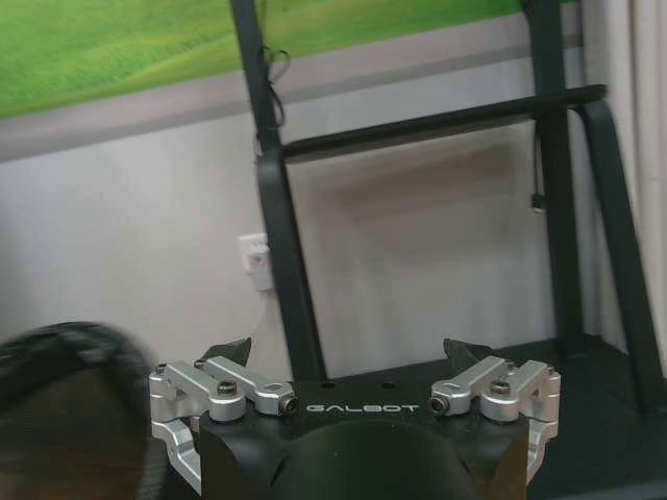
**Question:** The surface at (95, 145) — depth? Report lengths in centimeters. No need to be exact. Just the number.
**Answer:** 88

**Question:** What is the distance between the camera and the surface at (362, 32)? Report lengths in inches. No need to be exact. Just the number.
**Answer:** 32

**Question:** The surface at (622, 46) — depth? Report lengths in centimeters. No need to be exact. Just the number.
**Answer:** 69

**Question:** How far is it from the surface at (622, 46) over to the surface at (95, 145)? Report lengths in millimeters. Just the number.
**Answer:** 1030

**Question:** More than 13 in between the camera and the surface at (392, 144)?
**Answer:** Yes

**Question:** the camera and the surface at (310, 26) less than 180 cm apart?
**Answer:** Yes

